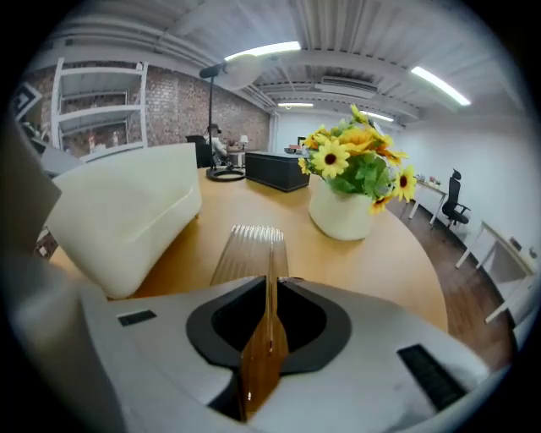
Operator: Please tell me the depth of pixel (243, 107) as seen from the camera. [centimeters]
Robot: 332.2
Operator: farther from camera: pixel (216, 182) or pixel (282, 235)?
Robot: pixel (216, 182)
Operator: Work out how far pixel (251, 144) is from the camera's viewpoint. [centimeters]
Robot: 416.6
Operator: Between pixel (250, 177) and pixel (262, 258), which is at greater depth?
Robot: pixel (250, 177)
